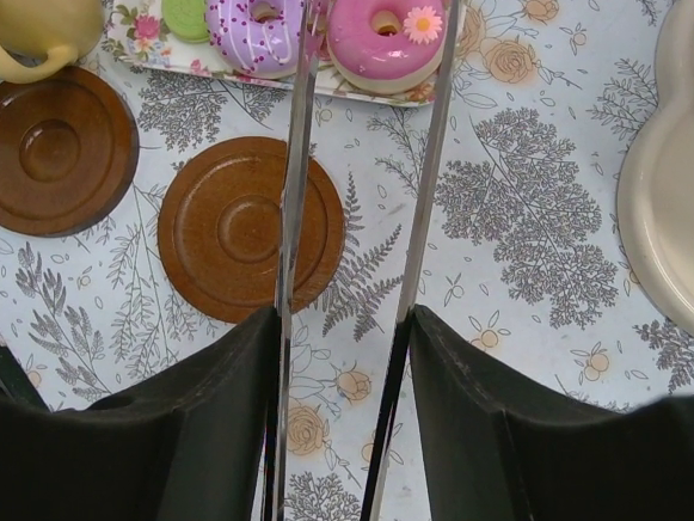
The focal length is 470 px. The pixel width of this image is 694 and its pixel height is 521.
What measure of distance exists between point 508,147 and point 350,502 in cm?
22.2

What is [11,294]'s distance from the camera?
0.950ft

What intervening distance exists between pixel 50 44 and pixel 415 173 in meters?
0.227

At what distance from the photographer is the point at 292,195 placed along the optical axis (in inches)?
10.55

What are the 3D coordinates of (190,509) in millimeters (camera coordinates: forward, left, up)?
(70, 24, -37)

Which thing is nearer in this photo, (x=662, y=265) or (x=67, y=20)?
(x=662, y=265)

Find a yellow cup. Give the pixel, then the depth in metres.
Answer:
[24,12], 0.240 metres

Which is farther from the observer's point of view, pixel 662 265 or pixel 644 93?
pixel 644 93

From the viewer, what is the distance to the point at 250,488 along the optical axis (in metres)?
0.109

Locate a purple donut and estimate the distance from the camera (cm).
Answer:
[257, 0], 26.4 cm

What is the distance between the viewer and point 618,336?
0.259 meters

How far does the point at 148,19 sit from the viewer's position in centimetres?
29.7

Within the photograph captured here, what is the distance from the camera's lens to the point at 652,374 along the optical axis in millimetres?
256

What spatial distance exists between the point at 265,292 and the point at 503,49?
0.665 feet

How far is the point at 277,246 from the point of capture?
270mm

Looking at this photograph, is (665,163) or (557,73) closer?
(665,163)

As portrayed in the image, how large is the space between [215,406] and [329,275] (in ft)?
0.610

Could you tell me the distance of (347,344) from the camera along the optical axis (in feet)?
0.887

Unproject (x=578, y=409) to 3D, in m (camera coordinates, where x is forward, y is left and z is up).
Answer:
(0.073, -0.036, -0.023)
